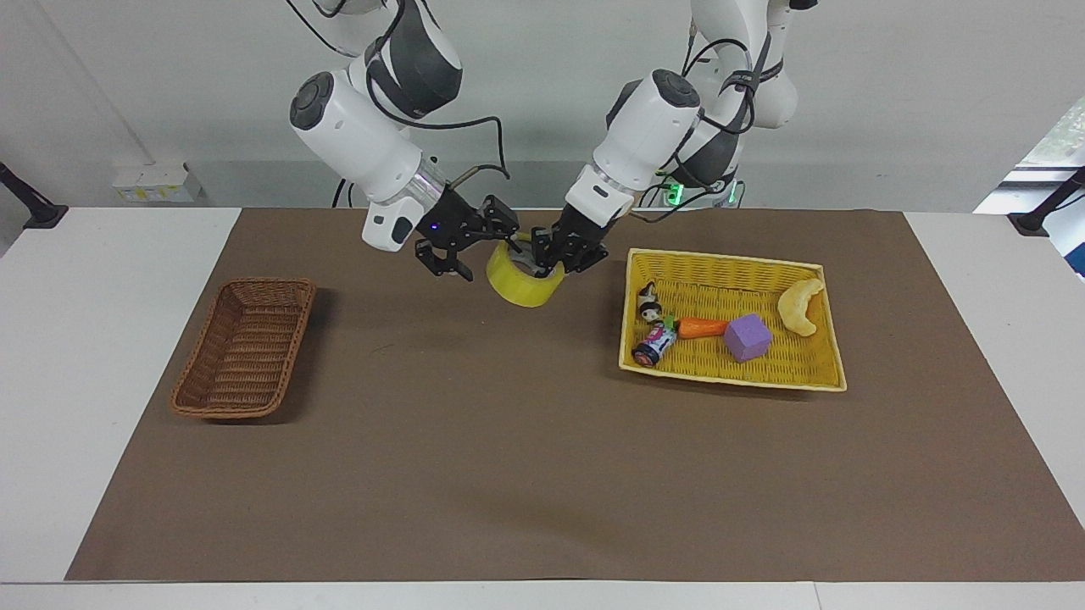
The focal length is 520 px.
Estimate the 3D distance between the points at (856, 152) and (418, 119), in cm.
185.4
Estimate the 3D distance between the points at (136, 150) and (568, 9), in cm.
155.5
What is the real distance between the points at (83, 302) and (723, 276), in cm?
132.5
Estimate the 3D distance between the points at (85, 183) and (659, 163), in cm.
226.3
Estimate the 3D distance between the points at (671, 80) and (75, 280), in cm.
126.4
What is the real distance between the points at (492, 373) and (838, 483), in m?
0.624
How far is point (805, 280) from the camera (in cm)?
105.6
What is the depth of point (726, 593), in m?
0.772
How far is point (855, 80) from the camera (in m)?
1.677
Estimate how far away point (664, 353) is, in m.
0.968
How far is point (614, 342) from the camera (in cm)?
102.4
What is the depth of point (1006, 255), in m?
1.188
